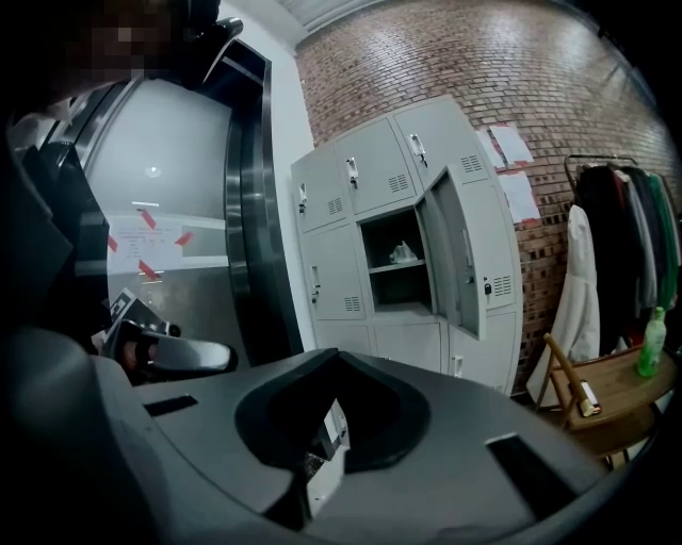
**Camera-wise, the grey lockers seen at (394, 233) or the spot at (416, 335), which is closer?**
spot at (416, 335)

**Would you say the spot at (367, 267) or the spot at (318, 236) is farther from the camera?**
spot at (318, 236)

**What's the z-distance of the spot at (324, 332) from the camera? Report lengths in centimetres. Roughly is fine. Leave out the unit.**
79

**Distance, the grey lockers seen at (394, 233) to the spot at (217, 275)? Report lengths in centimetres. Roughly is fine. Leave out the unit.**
91

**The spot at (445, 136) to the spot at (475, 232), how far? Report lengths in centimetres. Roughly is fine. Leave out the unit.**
48

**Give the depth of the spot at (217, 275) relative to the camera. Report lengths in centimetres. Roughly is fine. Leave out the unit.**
65

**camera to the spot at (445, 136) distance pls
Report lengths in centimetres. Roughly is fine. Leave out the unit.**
45

